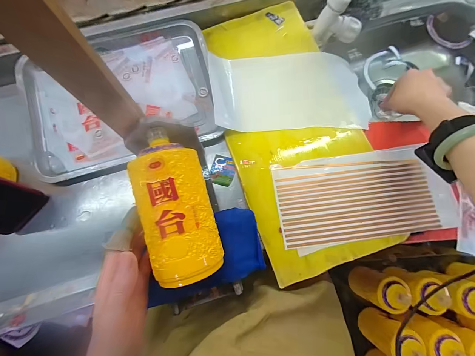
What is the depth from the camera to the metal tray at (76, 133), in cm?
39.6
